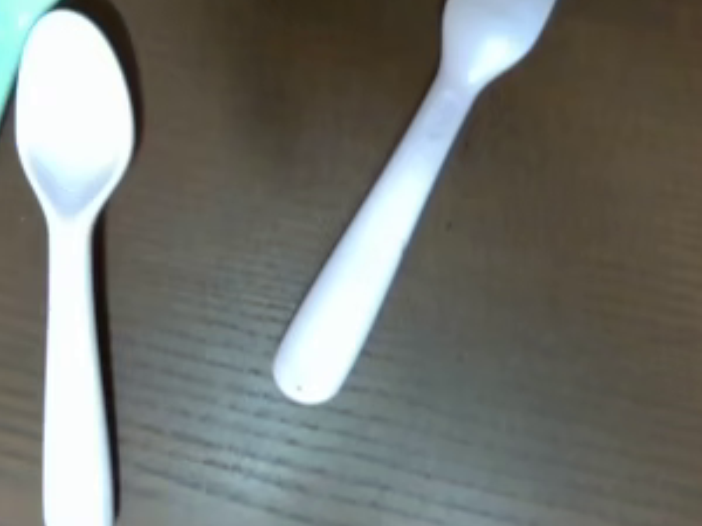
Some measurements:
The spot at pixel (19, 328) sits 23.0 cm from the camera.
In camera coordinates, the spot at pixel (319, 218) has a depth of 22.1 cm.
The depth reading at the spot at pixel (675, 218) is 21.8 cm.
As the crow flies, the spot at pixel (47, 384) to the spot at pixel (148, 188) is 6.7 cm.
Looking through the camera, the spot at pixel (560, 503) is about 23.4 cm away.
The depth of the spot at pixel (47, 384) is 22.7 cm.
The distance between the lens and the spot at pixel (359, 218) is 21.9 cm.
